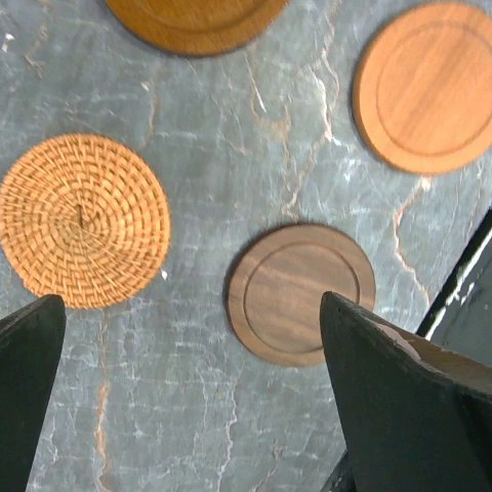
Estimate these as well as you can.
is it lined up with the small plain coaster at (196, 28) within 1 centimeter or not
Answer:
no
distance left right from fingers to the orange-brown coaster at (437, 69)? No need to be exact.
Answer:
From here, 13 centimeters to the right.
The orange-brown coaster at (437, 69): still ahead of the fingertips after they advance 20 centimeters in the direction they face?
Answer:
no
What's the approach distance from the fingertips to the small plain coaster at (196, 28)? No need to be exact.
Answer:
That'd be 15 centimeters.
